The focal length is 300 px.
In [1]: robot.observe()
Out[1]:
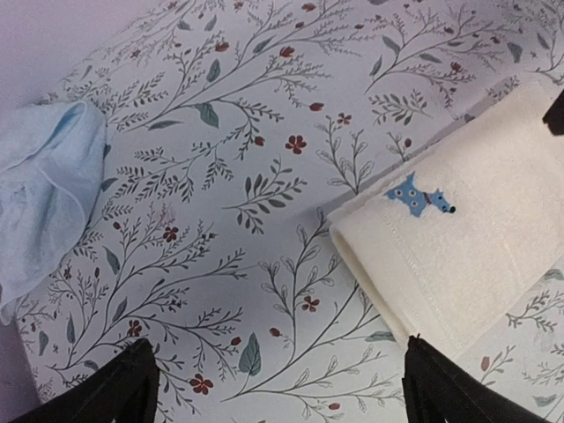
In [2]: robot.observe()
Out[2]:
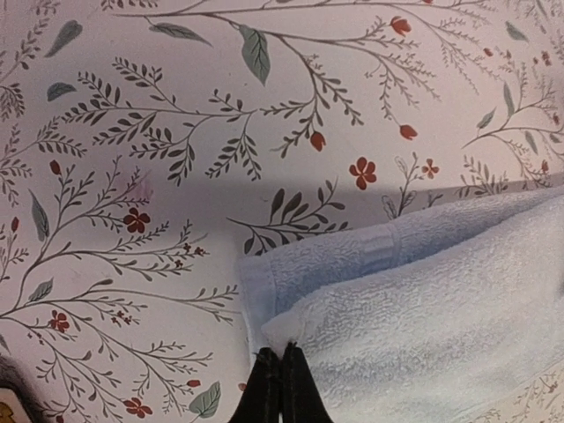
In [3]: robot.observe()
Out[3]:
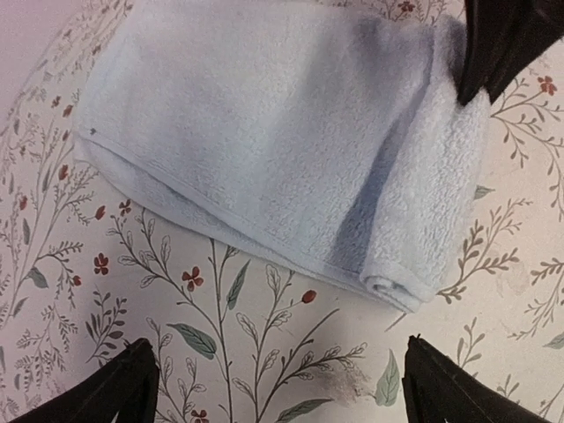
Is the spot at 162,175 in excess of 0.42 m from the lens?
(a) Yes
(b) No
b
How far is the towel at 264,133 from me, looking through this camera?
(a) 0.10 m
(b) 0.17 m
b
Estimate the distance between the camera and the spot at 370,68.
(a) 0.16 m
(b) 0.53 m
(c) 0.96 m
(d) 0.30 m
a
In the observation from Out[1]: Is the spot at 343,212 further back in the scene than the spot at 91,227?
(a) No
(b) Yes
a
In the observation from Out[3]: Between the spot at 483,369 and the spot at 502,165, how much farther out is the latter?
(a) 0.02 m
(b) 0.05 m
a
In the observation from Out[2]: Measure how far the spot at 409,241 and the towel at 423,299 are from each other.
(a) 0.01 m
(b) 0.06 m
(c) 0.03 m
c
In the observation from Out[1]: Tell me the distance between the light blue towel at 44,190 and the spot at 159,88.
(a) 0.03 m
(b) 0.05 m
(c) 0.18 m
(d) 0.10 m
c
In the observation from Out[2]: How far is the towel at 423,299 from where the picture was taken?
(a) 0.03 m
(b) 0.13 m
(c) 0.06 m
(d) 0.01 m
b
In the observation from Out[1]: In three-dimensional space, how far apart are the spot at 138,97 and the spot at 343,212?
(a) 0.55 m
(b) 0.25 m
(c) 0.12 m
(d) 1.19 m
b
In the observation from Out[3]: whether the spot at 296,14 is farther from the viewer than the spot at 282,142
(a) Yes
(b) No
a
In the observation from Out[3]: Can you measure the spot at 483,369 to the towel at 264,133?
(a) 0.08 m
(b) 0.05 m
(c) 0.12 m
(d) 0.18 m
d
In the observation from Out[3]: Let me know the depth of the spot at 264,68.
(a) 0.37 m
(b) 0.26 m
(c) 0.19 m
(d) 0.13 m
c
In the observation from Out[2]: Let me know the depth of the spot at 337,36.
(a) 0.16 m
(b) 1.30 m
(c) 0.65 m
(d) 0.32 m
a
